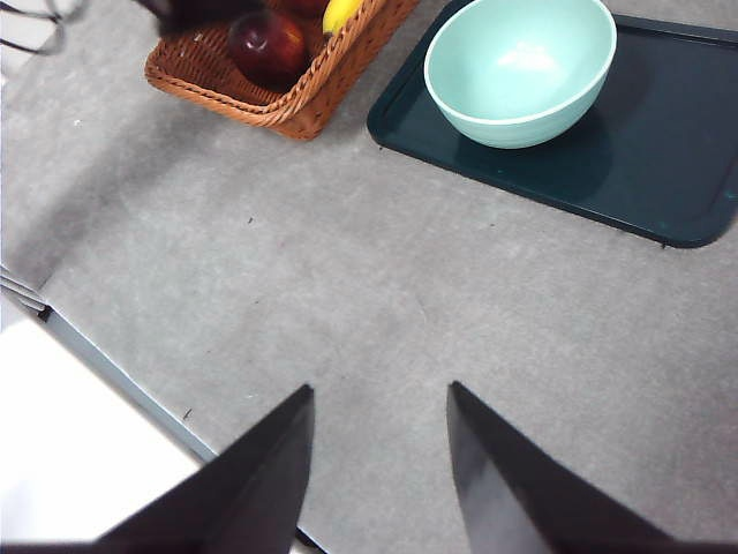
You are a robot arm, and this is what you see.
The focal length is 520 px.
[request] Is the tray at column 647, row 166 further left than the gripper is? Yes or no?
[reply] No.
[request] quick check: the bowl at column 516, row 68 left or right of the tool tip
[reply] Right.
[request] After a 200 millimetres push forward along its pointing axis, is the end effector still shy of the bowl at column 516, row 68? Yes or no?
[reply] Yes.
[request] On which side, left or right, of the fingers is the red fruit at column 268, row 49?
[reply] Left.
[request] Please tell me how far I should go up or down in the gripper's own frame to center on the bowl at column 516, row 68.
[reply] 7.5 centimetres up.
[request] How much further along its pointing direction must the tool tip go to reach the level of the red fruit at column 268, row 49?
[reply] 35.7 centimetres.
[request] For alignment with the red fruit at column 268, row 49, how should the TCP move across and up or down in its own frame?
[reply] 8.9 centimetres left, 9.0 centimetres up.
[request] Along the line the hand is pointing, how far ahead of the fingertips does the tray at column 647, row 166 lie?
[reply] 22.9 centimetres.
